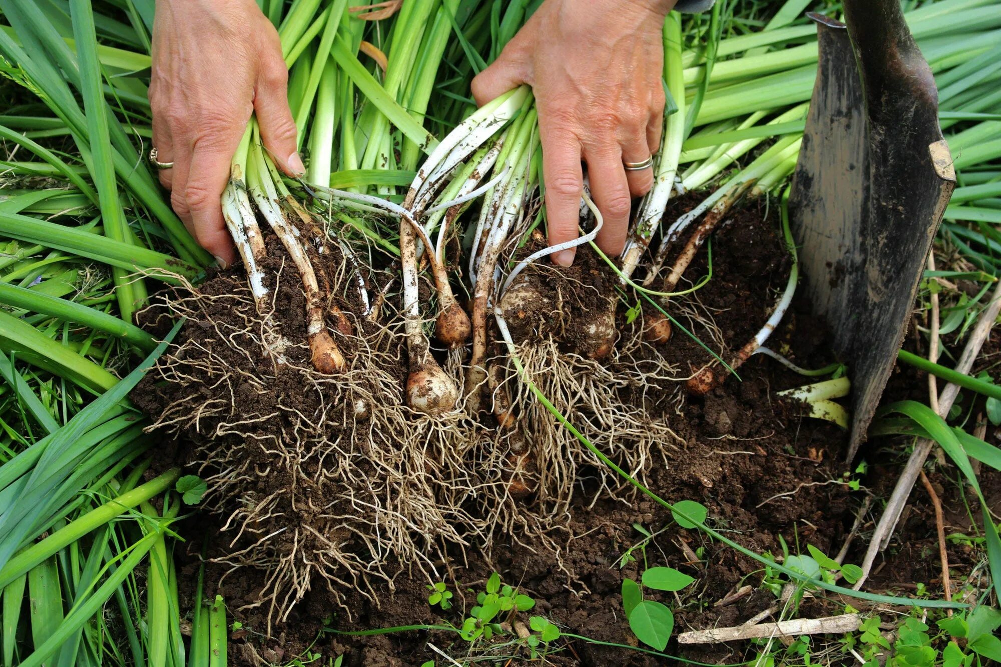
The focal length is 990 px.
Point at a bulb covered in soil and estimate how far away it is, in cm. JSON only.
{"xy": [524, 308], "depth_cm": 64.9}
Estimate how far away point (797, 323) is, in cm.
73.6
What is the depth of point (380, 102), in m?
0.71
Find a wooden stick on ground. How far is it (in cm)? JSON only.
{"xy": [776, 630], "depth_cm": 61.4}
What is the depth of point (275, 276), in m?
0.64
